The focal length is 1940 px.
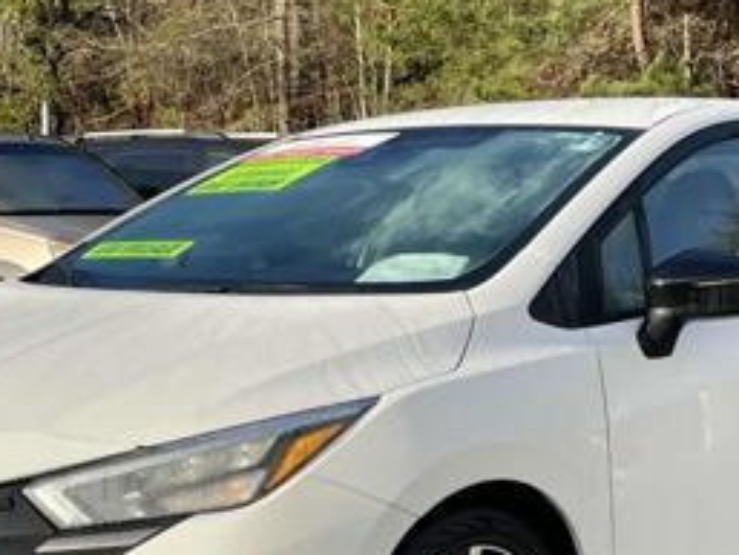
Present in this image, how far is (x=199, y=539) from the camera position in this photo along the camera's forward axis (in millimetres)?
3771

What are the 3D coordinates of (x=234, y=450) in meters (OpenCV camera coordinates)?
(-0.27, 0.34, 3.86)

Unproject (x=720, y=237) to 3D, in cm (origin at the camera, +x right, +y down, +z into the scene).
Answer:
(92, -11, 512)

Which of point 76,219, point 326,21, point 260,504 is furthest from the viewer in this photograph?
point 326,21

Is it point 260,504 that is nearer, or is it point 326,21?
point 260,504

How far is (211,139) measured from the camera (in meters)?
17.4

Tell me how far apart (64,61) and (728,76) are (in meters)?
13.8

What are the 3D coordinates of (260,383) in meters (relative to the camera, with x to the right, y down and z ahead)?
(-0.23, 0.22, 3.99)

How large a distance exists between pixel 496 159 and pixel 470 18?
28524 millimetres

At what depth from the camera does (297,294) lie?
4.63 meters

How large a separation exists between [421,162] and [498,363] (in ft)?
3.52

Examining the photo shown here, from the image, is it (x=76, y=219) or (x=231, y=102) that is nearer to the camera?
(x=76, y=219)

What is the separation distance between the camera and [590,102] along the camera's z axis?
5.61 meters

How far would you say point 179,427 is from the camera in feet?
12.7

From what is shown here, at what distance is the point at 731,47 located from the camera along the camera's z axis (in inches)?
1203

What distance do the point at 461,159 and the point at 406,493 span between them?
1.43 meters

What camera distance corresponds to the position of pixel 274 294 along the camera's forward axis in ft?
15.3

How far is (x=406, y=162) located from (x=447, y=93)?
2920 cm

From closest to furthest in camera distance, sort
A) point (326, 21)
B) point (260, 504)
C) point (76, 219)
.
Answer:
point (260, 504) < point (76, 219) < point (326, 21)

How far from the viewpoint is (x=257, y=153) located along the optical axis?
577cm

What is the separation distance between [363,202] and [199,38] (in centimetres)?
3188

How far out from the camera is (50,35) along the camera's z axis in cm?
3747
